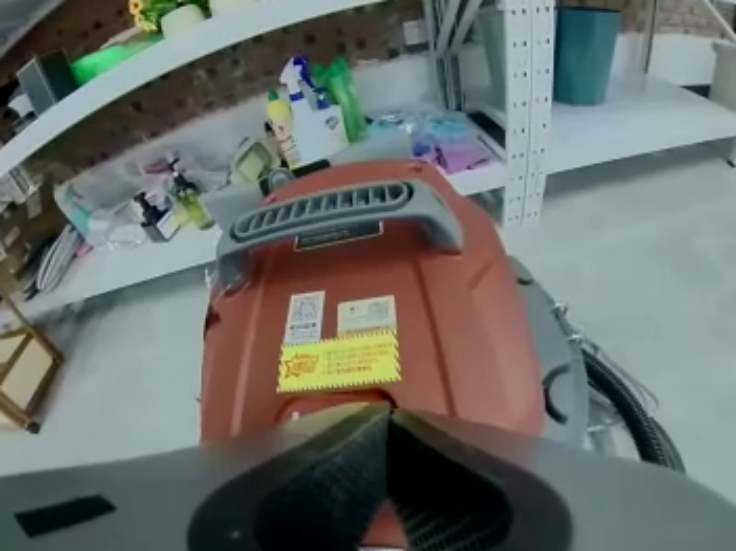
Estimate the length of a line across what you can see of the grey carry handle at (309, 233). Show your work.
True size ~ 12.8 cm
Edges: (219, 249), (450, 210)
Size in pixels = sqrt((450 - 219)**2 + (249 - 210)**2) = 234 px
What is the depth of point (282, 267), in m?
0.195
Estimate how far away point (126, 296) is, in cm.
92.3
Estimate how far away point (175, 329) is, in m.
0.782
